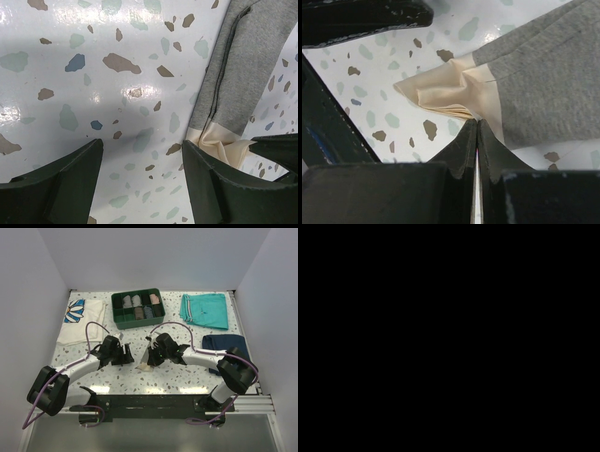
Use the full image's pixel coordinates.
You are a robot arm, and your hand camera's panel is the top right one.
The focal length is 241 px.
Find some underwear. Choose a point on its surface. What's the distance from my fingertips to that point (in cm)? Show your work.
Where the fingertips would meet: at (477, 123), depth ≈ 14.9 cm
Underwear: at (584, 85), depth ≈ 15.8 cm
Forward = object depth - fingertip depth = 15.8 - 14.9 = 0.9 cm
Right of the fingertips ≈ 7.1 cm
Down from the fingertips ≈ -2.4 cm
Total distance = √(forward² + right² + down²) = √(0.9² + 7.1² + (-2.4)²) = 7.5 cm
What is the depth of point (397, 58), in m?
0.224
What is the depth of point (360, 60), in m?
0.246
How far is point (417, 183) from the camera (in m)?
0.032
